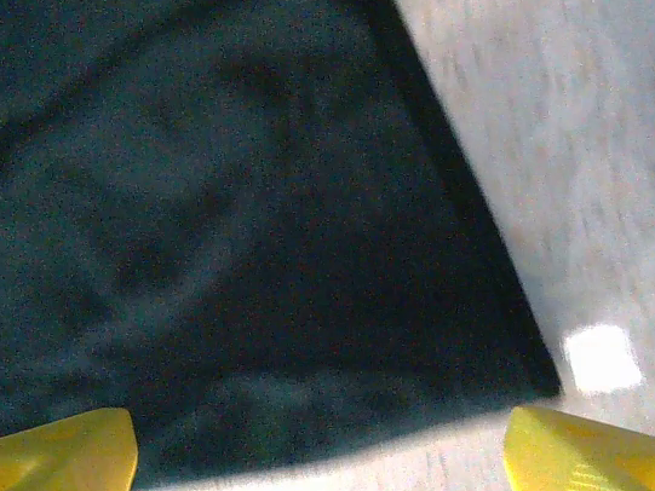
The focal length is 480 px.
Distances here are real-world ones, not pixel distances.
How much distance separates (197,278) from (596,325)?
0.437 ft

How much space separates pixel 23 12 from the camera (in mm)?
157

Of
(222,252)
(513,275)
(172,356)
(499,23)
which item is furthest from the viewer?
(172,356)

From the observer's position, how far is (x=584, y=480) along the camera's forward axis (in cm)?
6.8

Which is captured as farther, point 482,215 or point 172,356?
point 172,356

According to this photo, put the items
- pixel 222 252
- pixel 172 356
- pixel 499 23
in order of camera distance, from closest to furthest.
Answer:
1. pixel 499 23
2. pixel 222 252
3. pixel 172 356

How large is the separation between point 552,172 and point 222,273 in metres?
0.112

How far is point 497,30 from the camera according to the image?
12.4cm

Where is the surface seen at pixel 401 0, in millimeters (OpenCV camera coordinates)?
(20, -65, 127)

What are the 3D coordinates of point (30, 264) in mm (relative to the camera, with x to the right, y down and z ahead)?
(-127, 8, 197)

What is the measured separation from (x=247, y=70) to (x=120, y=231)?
80 millimetres

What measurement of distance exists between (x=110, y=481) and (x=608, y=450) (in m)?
0.082

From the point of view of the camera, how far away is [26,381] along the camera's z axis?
22.3cm

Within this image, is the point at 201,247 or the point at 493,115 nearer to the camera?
the point at 493,115

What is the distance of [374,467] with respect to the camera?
7.22 inches

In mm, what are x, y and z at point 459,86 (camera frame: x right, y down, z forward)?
(36, -43, 131)

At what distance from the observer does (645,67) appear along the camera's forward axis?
0.118 m

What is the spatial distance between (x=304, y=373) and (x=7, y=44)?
6.23 inches

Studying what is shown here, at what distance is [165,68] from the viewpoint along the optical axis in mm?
150

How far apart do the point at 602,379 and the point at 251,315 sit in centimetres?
11.7

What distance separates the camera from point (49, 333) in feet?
0.681

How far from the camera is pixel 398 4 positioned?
12.8cm

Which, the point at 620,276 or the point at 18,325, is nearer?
the point at 620,276
